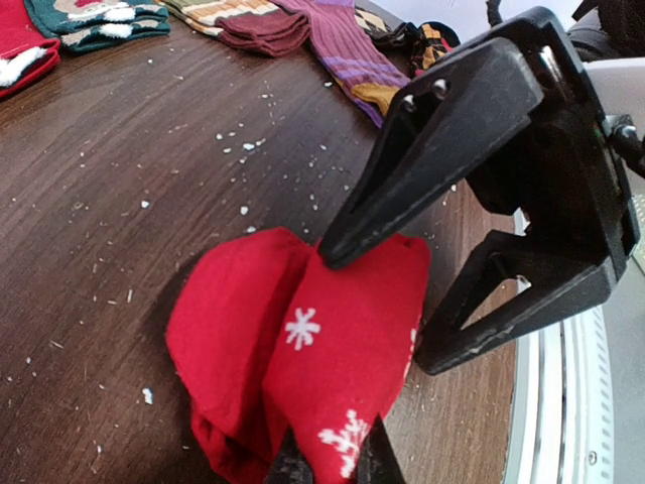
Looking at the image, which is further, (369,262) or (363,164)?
(363,164)

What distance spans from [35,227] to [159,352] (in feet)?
0.225

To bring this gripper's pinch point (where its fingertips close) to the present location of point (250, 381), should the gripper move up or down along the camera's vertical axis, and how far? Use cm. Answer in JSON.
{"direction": "up", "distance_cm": 1.7}

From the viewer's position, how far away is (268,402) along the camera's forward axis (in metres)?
0.079

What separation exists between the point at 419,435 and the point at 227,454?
7.9cm

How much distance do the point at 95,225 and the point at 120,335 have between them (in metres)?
0.044

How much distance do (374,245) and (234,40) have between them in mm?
195

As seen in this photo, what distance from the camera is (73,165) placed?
11.1 cm

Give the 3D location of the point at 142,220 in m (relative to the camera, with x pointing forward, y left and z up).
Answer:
(0.116, 0.072, 0.012)

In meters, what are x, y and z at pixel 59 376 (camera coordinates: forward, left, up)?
(0.077, 0.084, -0.038)

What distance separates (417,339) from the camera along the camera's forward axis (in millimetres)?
125

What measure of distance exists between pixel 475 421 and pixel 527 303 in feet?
0.231

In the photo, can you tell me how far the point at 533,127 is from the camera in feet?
0.281

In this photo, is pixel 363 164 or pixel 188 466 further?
pixel 363 164

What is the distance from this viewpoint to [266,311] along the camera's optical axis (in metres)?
0.099

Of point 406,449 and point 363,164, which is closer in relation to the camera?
point 406,449

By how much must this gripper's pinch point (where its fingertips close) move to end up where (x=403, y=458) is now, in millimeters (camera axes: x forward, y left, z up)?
(19, -27, -27)

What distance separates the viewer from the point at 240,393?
0.270ft

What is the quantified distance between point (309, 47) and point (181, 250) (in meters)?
0.218

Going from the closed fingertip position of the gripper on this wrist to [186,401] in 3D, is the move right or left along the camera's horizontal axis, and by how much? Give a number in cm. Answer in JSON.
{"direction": "left", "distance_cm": 4.6}

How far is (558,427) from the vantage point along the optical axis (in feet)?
0.510

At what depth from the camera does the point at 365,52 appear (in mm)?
261

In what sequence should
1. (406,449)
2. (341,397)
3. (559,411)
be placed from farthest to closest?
(559,411)
(406,449)
(341,397)

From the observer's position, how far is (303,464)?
62 mm

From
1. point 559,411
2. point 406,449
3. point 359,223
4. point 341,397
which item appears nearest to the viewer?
point 341,397

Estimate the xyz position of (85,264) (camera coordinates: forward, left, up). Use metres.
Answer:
(0.097, 0.086, -0.004)

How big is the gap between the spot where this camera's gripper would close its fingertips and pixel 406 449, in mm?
43
